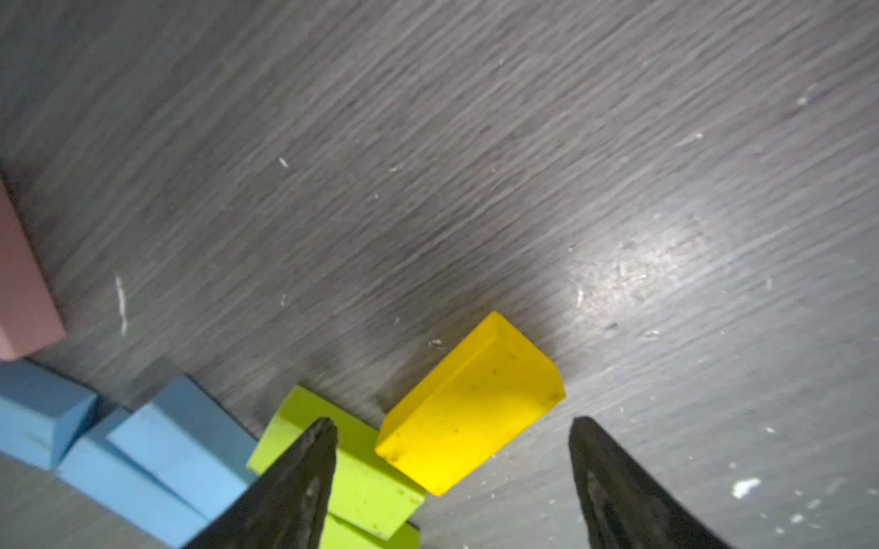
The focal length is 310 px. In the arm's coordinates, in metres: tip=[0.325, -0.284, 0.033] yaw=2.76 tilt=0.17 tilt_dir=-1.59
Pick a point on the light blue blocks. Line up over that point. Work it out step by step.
Light blue blocks: pixel (176, 443)
Where the gripper would land: (447, 433)
Error right in the picture ≈ -0.095 m
Error up in the picture ≈ -0.011 m
Picture right, in the arm's axes = (cos(yaw), sin(yaw)) = (cos(2.76), sin(2.76)) = (-0.928, 0.372)
Picture up, in the arm's axes = (-sin(yaw), cos(yaw)) = (-0.372, -0.928)
Move = error right · picture right + error up · picture up = -0.095 · (-0.928, 0.372) + (-0.011) · (-0.372, -0.928) = (0.092, -0.025) m
Target = tip + move = (0.325, -0.284) + (0.092, -0.025) = (0.417, -0.309) m
Distance to move = √(0.092² + (-0.025)²) = 0.095 m
Lined up before moving (within 0.02 m)? 0.095 ≥ 0.02, so no
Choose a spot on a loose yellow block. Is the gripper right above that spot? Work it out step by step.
Loose yellow block: pixel (471, 404)
Where the gripper would land: (447, 433)
Error right in the picture ≈ 0.008 m
Error up in the picture ≈ 0.011 m
Picture right, in the arm's axes = (cos(yaw), sin(yaw)) = (cos(2.76), sin(2.76)) = (-0.928, 0.372)
Picture up, in the arm's axes = (-sin(yaw), cos(yaw)) = (-0.372, -0.928)
Move = error right · picture right + error up · picture up = 0.008 · (-0.928, 0.372) + 0.011 · (-0.372, -0.928) = (-0.012, -0.007) m
Target = tip + move = (0.325, -0.284) + (-0.012, -0.007) = (0.313, -0.291) m
Distance to move = √((-0.012)² + (-0.007)²) = 0.014 m
Lined up (within 0.02 m)? 0.014 < 0.02, so yes
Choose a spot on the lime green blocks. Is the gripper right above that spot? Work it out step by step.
Lime green blocks: pixel (343, 455)
Where the gripper would land: (447, 433)
Error right in the picture ≈ -0.036 m
Error up in the picture ≈ -0.012 m
Picture right, in the arm's axes = (cos(yaw), sin(yaw)) = (cos(2.76), sin(2.76)) = (-0.928, 0.372)
Picture up, in the arm's axes = (-sin(yaw), cos(yaw)) = (-0.372, -0.928)
Move = error right · picture right + error up · picture up = -0.036 · (-0.928, 0.372) + (-0.012) · (-0.372, -0.928) = (0.038, -0.002) m
Target = tip + move = (0.325, -0.284) + (0.038, -0.002) = (0.363, -0.286) m
Distance to move = √(0.038² + (-0.002)²) = 0.038 m
Lined up (within 0.02 m)? 0.038 ≥ 0.02, so no
